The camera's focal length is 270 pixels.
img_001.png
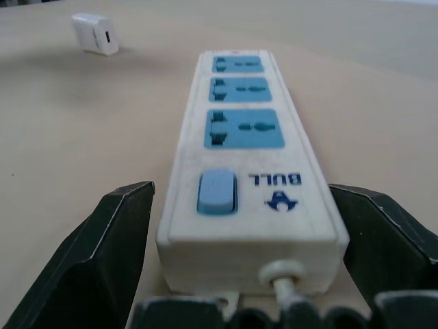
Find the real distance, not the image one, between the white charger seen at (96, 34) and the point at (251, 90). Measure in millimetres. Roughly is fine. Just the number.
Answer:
214
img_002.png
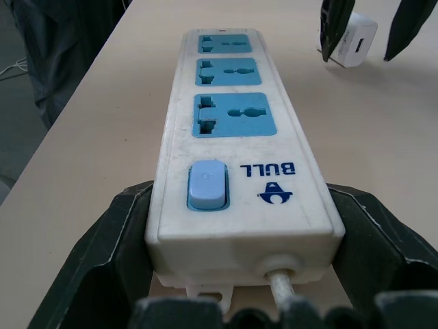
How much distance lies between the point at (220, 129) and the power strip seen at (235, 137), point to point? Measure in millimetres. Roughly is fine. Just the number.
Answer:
7
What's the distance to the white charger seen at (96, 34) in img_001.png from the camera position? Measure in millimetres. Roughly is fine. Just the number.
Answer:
281
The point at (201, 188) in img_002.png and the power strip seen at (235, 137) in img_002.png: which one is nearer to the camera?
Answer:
point at (201, 188) in img_002.png
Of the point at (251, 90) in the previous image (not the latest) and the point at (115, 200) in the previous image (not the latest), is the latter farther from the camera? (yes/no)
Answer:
No
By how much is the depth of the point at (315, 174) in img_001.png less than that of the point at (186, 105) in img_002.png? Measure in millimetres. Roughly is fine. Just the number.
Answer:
23
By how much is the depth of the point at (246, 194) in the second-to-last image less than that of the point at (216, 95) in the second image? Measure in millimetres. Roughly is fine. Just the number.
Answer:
33
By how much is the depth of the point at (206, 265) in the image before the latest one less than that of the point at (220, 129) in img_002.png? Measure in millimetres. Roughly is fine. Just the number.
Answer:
20
